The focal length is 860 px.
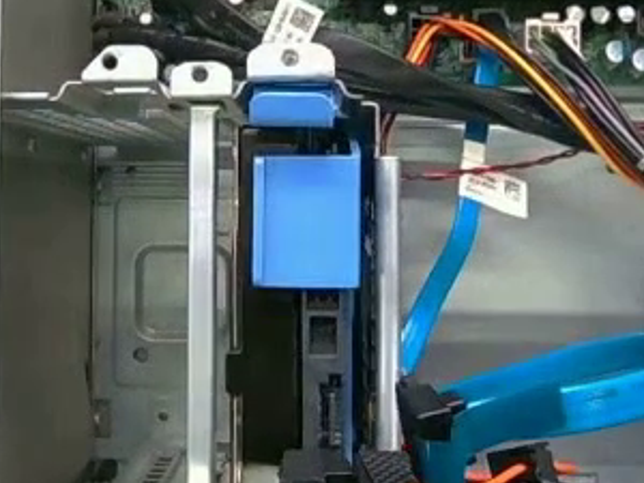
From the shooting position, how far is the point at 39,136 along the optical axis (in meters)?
0.249

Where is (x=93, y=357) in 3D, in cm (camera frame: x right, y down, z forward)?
(-8.6, 4.3, 32.3)

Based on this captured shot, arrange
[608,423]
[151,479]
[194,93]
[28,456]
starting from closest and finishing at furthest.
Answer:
[194,93], [608,423], [28,456], [151,479]

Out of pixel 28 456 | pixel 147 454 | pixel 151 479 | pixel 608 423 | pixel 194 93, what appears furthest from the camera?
pixel 147 454

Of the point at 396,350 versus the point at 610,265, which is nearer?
the point at 396,350

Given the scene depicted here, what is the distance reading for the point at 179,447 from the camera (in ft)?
1.064

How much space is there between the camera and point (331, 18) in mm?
304

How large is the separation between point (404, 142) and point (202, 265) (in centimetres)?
16.4

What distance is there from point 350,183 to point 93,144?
0.569 feet

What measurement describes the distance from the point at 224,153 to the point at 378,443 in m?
0.068

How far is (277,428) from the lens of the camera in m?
0.176

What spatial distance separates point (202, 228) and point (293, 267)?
0.020 m

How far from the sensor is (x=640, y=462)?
33.1 centimetres

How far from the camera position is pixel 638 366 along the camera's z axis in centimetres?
18.6

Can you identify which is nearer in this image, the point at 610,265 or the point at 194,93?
the point at 194,93

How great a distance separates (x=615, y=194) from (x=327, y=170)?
19.6 cm

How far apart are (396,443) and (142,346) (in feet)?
0.545

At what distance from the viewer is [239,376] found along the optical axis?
0.175 metres

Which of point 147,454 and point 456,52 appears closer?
point 456,52

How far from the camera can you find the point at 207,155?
172 mm

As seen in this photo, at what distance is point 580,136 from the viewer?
0.256 metres

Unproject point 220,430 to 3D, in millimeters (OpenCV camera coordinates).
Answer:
(-21, 38, 176)

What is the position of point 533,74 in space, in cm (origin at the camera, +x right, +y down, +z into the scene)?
(6.4, -5.1, 25.6)
